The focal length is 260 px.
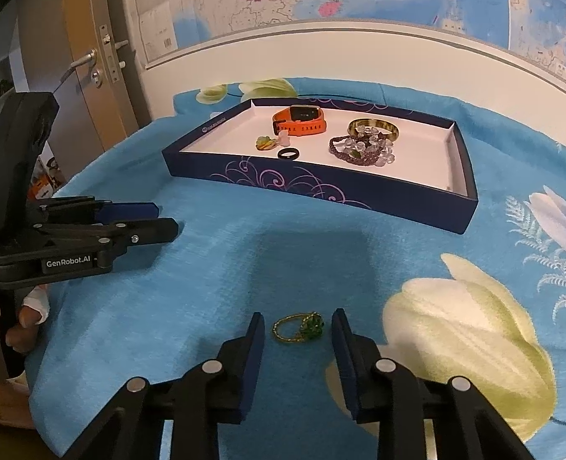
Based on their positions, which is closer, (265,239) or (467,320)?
(467,320)

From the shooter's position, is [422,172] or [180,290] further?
[422,172]

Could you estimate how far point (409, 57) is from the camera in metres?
0.286

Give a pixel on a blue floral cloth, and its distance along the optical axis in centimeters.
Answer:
(462, 322), 10.6 centimeters

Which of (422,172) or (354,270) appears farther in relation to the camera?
(422,172)

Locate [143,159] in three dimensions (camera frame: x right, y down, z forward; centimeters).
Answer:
(-20.2, -10.6, 32.3)

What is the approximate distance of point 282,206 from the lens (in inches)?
7.79

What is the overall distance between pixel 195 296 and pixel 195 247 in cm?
4.3

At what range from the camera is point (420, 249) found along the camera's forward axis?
0.149m

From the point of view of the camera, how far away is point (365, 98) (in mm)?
344

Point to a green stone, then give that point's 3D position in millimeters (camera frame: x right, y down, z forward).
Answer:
[315,326], at (16, 46, 116)

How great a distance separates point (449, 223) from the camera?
152 mm

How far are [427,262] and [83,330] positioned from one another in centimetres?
24.1

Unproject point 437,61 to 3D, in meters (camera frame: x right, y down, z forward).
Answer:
(0.221, -0.260, 0.265)

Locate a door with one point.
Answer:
[87, 60]

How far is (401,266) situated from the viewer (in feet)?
0.465

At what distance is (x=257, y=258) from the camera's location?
6.40 inches

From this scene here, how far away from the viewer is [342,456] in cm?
7.2

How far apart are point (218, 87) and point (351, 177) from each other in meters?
0.434

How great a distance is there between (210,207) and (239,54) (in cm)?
38.1
